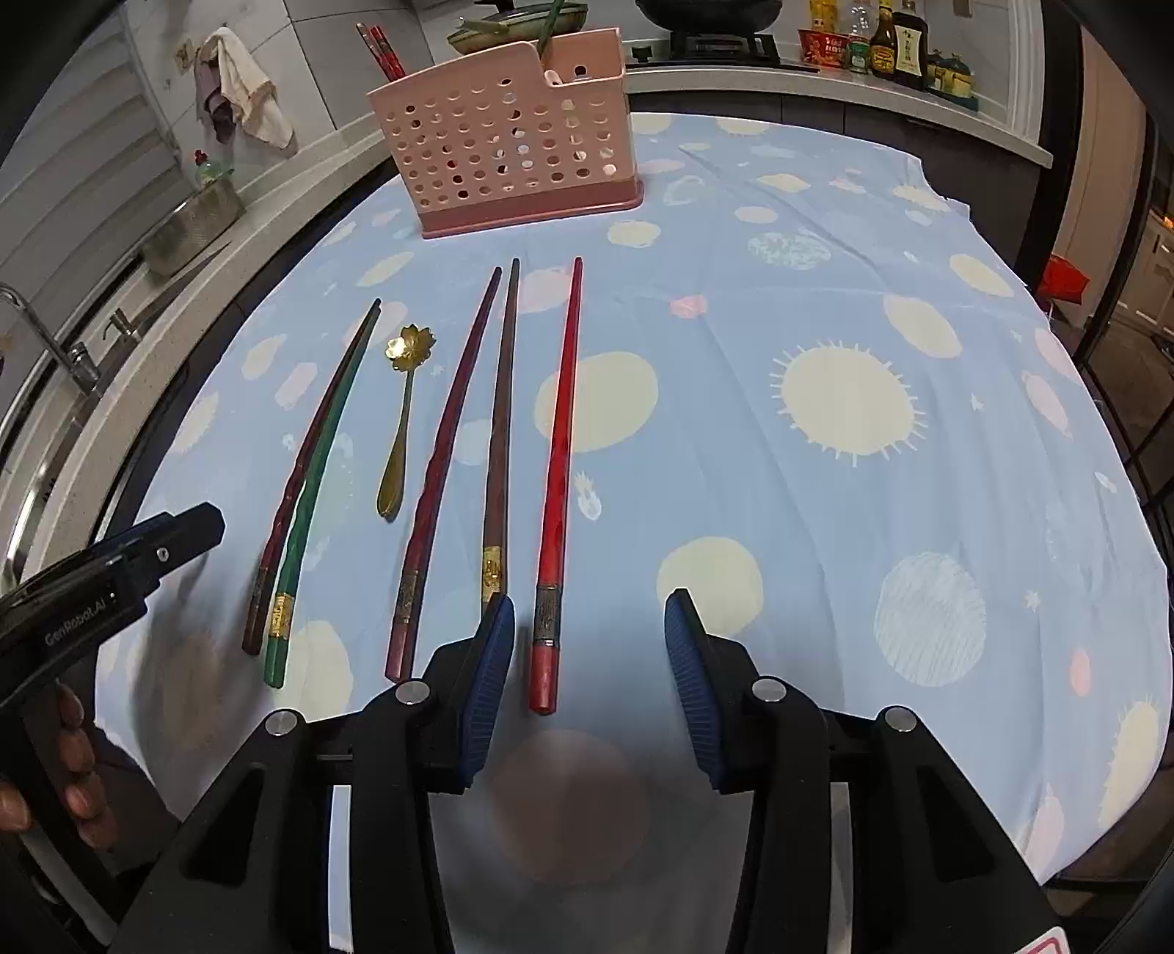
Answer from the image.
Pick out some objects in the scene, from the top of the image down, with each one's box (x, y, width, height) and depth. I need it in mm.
1. red chopstick: [528, 258, 55, 457], 134 mm
2. brown chopstick: [481, 258, 39, 355], 154 mm
3. red chopstick: [385, 267, 118, 415], 144 mm
4. brown chopstick: [241, 299, 140, 356], 152 mm
5. gold spoon: [376, 324, 59, 198], 218 mm

